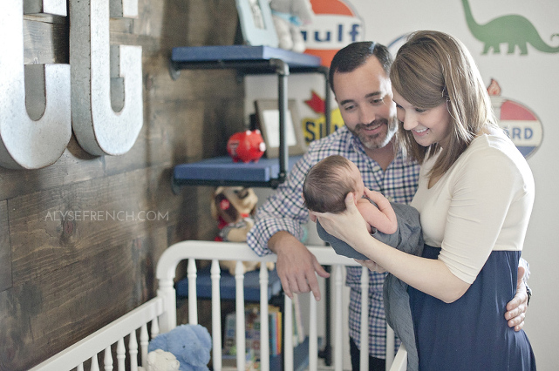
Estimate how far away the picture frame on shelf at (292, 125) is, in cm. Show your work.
Edge pixels: (265, 99), (278, 157)
Real size ~ 22.9 cm
Apparent size = sqrt((278 - 265)**2 + (157 - 99)**2) = 59 px
Focal length ~ 560 px
Distance = focal length * real size / apparent size = 560 * 22.9 / 59 = 217.4 cm
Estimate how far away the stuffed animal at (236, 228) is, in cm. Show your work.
Edge pixels: (231, 186), (233, 275)
Real size ~ 31.7 cm
Apparent size = sqrt((233 - 231)**2 + (275 - 186)**2) = 89 px
Distance = focal length * real size / apparent size = 560 * 31.7 / 89 = 199.5 cm
